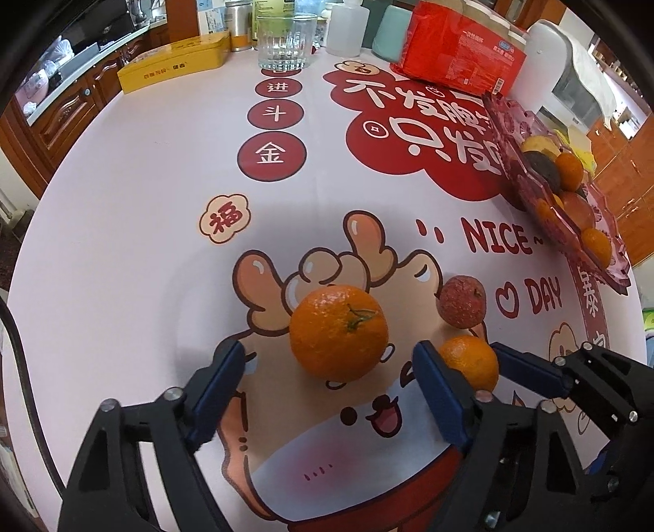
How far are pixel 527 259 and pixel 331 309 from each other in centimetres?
20.3

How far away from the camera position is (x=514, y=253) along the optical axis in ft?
0.583

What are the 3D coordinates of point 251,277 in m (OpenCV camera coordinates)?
(-0.042, 0.000, 0.140)

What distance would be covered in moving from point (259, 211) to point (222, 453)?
148 mm

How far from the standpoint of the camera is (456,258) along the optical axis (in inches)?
6.47

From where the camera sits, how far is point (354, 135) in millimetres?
203

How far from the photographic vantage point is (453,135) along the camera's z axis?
0.777ft

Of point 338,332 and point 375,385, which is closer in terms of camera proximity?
point 338,332

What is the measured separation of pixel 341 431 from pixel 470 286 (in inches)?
4.24

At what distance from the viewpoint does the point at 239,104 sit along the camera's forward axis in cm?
20.9

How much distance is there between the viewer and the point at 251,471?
9.9 cm

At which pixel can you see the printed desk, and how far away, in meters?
(123, 246), 0.136 meters

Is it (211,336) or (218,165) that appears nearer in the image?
(211,336)

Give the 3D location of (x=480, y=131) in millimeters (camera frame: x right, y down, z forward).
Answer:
(218, -206, 261)

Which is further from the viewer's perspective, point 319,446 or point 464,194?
point 464,194

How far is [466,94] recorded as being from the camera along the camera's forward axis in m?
0.321

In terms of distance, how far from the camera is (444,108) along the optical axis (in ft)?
0.877

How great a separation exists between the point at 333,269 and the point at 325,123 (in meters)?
0.152
